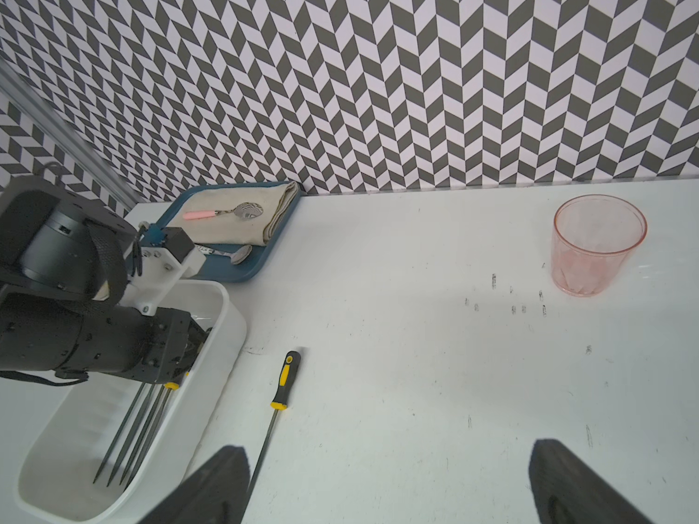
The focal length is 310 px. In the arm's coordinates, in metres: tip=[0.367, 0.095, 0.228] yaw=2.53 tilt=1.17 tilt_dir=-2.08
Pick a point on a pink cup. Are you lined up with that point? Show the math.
Pink cup: pixel (598, 222)
Going straight down, the gripper lands at: (433, 516)
Error right in the picture ~ 0.200 m
Error up in the picture ~ 0.221 m
Picture right, in the arm's axes = (cos(yaw), sin(yaw)) = (cos(2.53), sin(2.53)) = (-0.819, 0.574)
Picture up, in the arm's axes = (-sin(yaw), cos(yaw)) = (-0.574, -0.819)
Move = error right * picture right + error up * picture up = 0.200 * (-0.819, 0.574) + 0.221 * (-0.574, -0.819) = (-0.291, -0.066) m
Goal = tip + move = (0.367, 0.095) + (-0.291, -0.066) = (0.076, 0.029) m
Distance to move = sqrt((-0.291)**2 + (-0.066)**2) = 0.298 m
Lined up (within 0.02 m)? 0.298 >= 0.02, so no
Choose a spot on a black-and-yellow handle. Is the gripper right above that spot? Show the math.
Black-and-yellow handle: pixel (291, 362)
Going straight down, the gripper lands at: (433, 516)
Error right in the picture ~ -0.142 m
Error up in the picture ~ 0.134 m
Picture right, in the arm's axes = (cos(yaw), sin(yaw)) = (cos(2.53), sin(2.53)) = (-0.819, 0.574)
Picture up, in the arm's axes = (-sin(yaw), cos(yaw)) = (-0.574, -0.819)
Move = error right * picture right + error up * picture up = -0.142 * (-0.819, 0.574) + 0.134 * (-0.574, -0.819) = (0.039, -0.191) m
Goal = tip + move = (0.367, 0.095) + (0.039, -0.191) = (0.406, -0.096) m
Distance to move = sqrt(0.039**2 + (-0.191)**2) = 0.195 m
Lined up (within 0.02 m)? 0.195 >= 0.02, so no
